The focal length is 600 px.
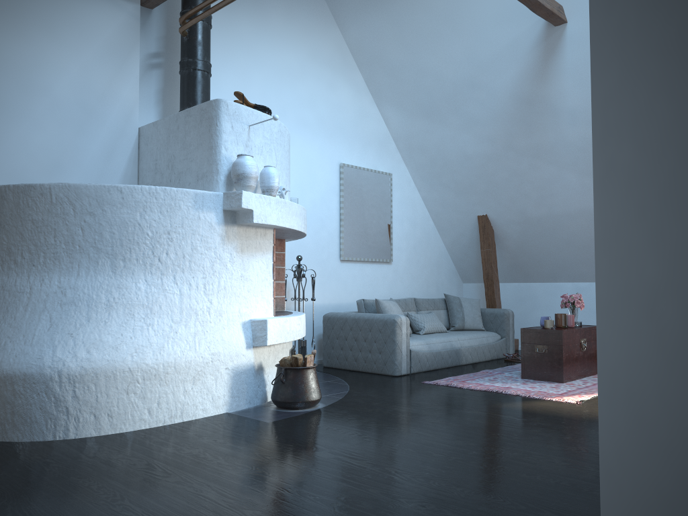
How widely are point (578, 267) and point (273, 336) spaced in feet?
15.8

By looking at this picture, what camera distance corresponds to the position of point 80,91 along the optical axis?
4893mm

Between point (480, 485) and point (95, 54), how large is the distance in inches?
176

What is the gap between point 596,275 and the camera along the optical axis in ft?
2.98

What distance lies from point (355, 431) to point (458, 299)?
13.7 ft

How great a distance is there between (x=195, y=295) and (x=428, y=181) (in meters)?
4.77

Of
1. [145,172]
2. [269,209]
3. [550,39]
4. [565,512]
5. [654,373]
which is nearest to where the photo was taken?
[654,373]

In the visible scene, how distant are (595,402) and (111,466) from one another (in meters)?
3.52

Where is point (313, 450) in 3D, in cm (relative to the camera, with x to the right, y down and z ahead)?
(-17, 105, 326)

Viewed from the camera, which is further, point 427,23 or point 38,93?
point 427,23

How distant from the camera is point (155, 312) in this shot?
398 cm

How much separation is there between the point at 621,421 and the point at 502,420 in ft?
10.9

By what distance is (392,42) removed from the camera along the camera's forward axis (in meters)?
7.09

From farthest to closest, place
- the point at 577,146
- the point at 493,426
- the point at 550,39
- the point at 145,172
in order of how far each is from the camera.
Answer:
the point at 577,146
the point at 550,39
the point at 145,172
the point at 493,426

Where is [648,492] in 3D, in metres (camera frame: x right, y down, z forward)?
(0.39, 0.30, 0.75)

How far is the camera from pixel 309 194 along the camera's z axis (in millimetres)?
6929

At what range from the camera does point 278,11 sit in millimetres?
6692

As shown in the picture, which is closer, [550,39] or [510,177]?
[550,39]

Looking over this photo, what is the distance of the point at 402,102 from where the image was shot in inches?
299

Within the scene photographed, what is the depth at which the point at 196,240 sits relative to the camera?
425cm

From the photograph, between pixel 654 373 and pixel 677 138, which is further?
pixel 654 373

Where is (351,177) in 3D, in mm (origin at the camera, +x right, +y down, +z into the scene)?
(96, -998, 7405)

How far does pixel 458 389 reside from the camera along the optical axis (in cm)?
521
